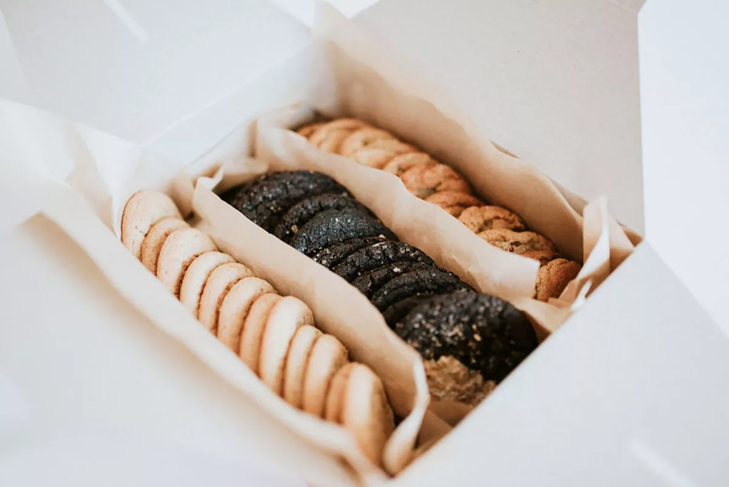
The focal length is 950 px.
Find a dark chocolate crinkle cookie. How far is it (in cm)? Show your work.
Position in the image: (469, 331)
Endpoints: (401, 320), (536, 343)
Apparent span = sqrt((536 - 401)^2 + (343 - 320)^2) = 137 px
Actual span: about 6.8 cm
Depth = focal length * actual span / apparent span = 950 * 6.8 / 137 = 47.2 cm
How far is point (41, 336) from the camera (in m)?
0.51
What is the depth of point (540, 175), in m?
0.55
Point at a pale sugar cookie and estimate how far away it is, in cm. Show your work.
Position in the image: (280, 339)
Endpoints: (266, 385), (294, 297)
Apparent span = sqrt((294 - 266)^2 + (385 - 297)^2) = 92 px
Actual span: about 4.6 cm
Depth = focal length * actual span / apparent span = 950 * 4.6 / 92 = 47.5 cm
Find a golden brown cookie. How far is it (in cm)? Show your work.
Position in the image: (367, 412)
Endpoints: (358, 364), (378, 465)
Apparent span = sqrt((378 - 358)^2 + (465 - 364)^2) = 103 px
Actual span: about 4.9 cm
Depth = focal length * actual span / apparent span = 950 * 4.9 / 103 = 45.2 cm
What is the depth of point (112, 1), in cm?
58.8
